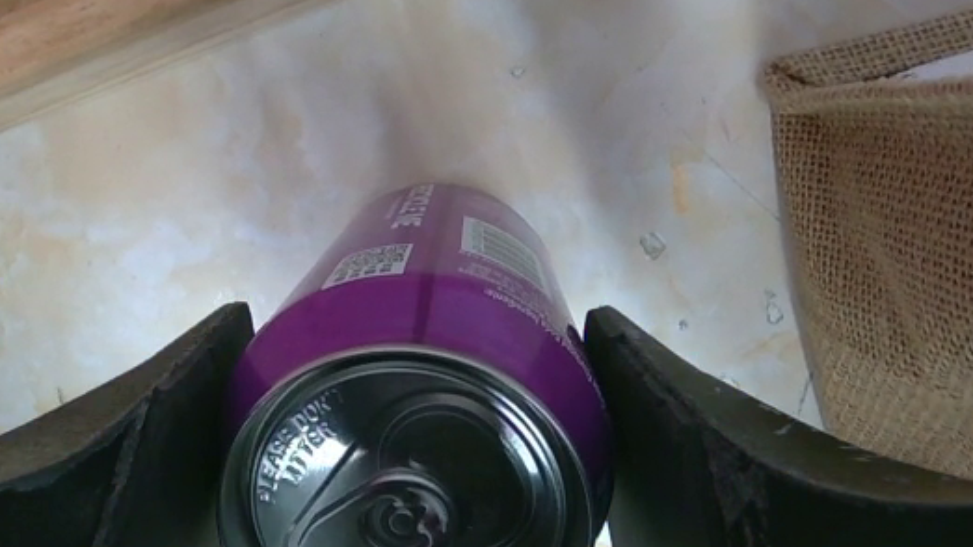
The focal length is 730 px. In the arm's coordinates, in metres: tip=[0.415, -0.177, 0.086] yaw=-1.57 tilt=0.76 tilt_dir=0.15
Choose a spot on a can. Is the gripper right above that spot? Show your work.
Can: at (415, 492)
Spot straight below the gripper: (419, 327)
Gap right in the picture ≈ 0.008 m
Gap up in the picture ≈ -0.009 m
Picture right, in the arm's axes = (cos(yaw), sin(yaw)) = (cos(-1.57), sin(-1.57)) = (0.001, -1.000)
Picture up, in the arm's axes = (-sin(yaw), cos(yaw)) = (1.000, 0.001)
Move = gap right · picture right + gap up · picture up = 0.008 · (0.001, -1.000) + (-0.009) · (1.000, 0.001) = (-0.009, -0.008) m
New position = tip + move = (0.415, -0.177) + (-0.009, -0.008) = (0.406, -0.185) m
Distance to move = √((-0.009)² + (-0.008)²) = 0.012 m
Lined up (within 0.02 m)? 0.012 < 0.02, so yes
